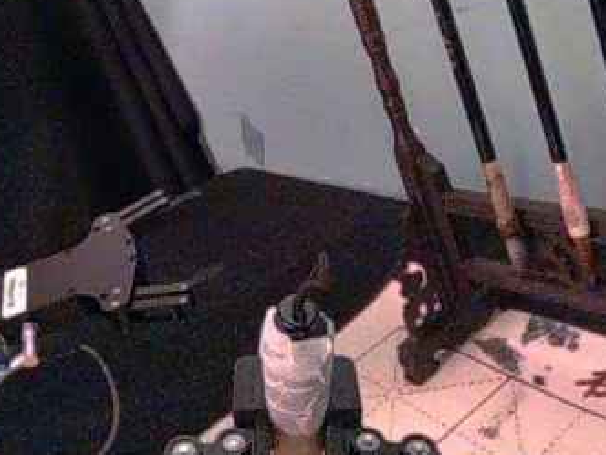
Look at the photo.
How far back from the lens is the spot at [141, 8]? 95.1 cm or so.
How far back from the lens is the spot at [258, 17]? 73.9 cm or so.
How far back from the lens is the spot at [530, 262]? 39.1 cm or so.
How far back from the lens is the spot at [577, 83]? 46.2 cm or so.
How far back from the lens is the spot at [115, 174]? 101.0 cm or so.
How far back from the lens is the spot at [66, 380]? 64.2 cm or so.
